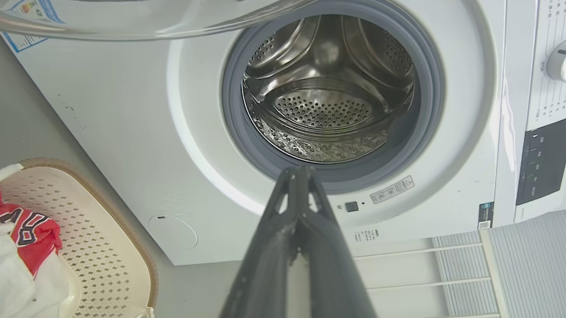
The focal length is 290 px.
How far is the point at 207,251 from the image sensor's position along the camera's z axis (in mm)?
666

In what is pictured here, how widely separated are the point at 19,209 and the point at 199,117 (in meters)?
0.278

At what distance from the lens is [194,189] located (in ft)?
1.861

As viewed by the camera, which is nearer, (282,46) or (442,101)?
(442,101)

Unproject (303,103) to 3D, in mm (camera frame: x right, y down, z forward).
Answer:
(62, -167, 868)

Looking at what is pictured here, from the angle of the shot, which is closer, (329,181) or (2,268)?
(2,268)

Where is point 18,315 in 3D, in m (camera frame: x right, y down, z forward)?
(-0.351, 0.208, 0.384)

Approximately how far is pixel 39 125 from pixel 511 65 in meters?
0.755

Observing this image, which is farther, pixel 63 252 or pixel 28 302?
pixel 63 252

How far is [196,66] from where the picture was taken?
0.452 meters

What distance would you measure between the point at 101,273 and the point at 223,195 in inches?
9.37

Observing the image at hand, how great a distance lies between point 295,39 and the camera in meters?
0.761

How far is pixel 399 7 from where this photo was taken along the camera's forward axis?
36.0cm

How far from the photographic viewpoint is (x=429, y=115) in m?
0.429

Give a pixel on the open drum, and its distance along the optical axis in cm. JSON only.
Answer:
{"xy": [329, 96], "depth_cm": 84.6}

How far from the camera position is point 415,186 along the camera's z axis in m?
0.503

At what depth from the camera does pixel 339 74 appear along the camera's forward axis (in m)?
0.804

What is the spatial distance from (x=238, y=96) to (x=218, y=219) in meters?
0.266
